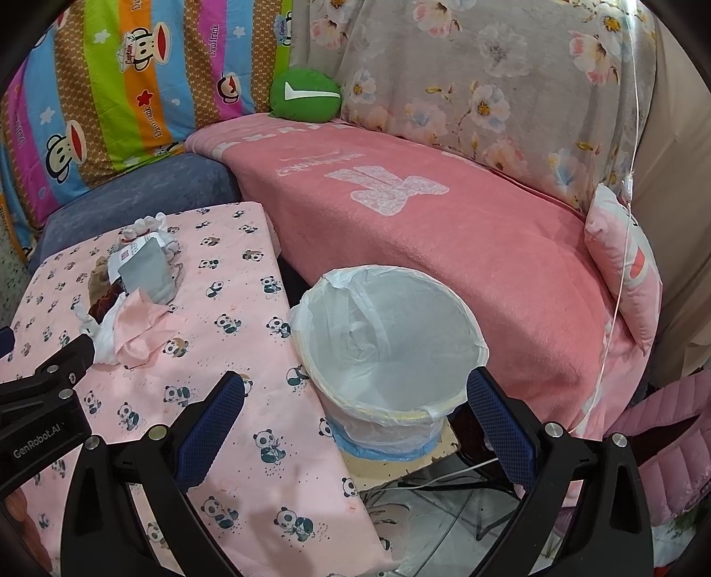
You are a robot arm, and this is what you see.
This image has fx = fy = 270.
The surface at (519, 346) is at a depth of 358 millimetres.
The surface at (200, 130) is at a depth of 857 millimetres.
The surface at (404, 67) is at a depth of 767 millimetres.
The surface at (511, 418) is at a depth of 73 millimetres.
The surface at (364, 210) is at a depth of 483 millimetres.
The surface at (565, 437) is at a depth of 58 millimetres.
